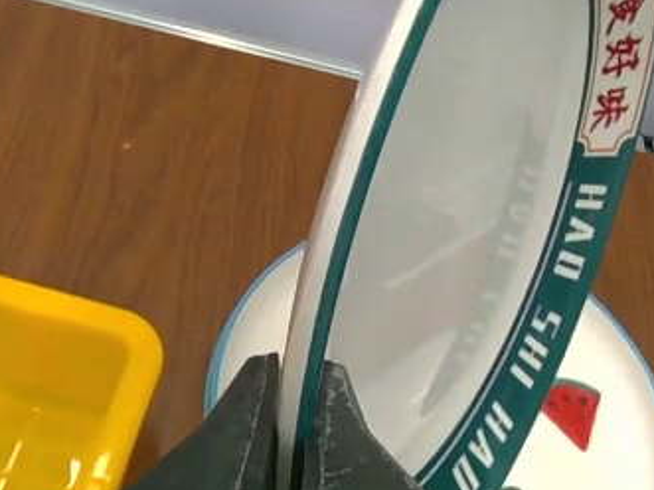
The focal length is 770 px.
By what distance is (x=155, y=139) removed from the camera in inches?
16.54

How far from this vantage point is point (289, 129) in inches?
17.73

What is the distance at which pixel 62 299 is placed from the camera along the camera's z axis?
0.279 metres

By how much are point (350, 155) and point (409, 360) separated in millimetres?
117

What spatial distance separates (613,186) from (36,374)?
22.7 cm

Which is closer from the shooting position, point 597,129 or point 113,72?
point 597,129

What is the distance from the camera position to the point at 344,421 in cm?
11.0

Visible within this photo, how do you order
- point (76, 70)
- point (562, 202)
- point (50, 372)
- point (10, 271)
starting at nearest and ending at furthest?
point (562, 202) < point (50, 372) < point (10, 271) < point (76, 70)

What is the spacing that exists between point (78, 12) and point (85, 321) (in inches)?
10.32

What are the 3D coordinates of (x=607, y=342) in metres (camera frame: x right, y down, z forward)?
(0.136, 0.047, 0.370)

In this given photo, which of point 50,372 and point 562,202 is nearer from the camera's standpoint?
point 562,202

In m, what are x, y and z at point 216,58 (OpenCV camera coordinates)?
(-0.067, -0.114, 0.472)

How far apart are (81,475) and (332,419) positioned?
0.222m

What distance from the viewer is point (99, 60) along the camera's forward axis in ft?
1.470

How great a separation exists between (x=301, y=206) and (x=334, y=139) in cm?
5.8

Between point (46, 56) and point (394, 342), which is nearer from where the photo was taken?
point (394, 342)

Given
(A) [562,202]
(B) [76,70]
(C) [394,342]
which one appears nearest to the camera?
(C) [394,342]

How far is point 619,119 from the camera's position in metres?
0.247

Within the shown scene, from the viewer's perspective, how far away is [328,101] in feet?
1.547

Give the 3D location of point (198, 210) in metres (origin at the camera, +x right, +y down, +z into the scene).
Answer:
(-0.066, -0.018, 0.398)

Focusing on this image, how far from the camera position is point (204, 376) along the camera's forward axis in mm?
342

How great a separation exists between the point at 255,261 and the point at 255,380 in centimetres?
25.8

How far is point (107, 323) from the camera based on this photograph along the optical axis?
0.909 ft
